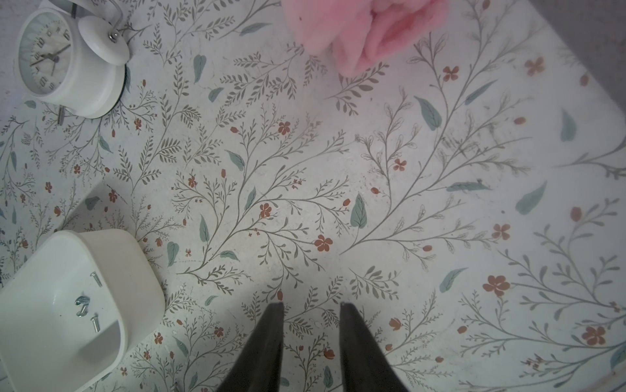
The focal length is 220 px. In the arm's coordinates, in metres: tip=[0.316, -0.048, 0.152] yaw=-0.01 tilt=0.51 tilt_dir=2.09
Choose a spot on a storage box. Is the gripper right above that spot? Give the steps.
Storage box: at (136, 271)
Where the gripper would land: (347, 238)
Offset right in the picture: about -0.261 m
Offset up in the picture: about -0.051 m
Picture right, in the arm's axes = (cos(yaw), sin(yaw)) = (cos(-0.01), sin(-0.01)) = (1.000, -0.010)
Picture up, in the arm's axes = (-sin(yaw), cos(yaw)) = (0.010, 1.000)
Move = offset right * picture right + offset up * picture up = -0.261 * (1.000, -0.010) + (-0.051) * (0.010, 1.000) = (-0.262, -0.048) m
Target = tip + move = (0.316, -0.048) + (-0.262, -0.048) = (0.054, -0.096) m
Distance to move = sqrt((-0.262)^2 + (-0.048)^2) = 0.266 m
Lined up (within 0.02 m)? 0.266 >= 0.02, so no
